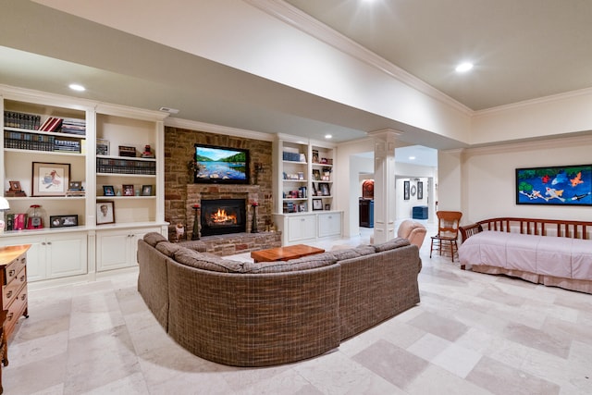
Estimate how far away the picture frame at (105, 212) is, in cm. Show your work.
Opposite edges: (105, 200), (105, 224)
True size ≈ 38.1 cm
Size in pixels = 224 − 200 = 24 px
Focal length ≈ 260 px
Depth = focal length × true size ÷ size in pixels = 260 × 38.1 ÷ 24 = 412.8 cm
